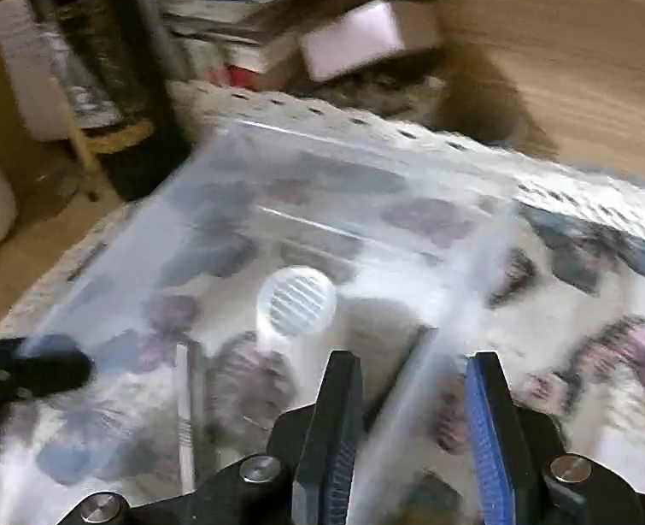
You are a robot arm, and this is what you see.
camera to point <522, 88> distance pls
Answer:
About 348 mm
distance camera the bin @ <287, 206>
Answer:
About 334 mm
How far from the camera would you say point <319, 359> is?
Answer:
About 228 mm
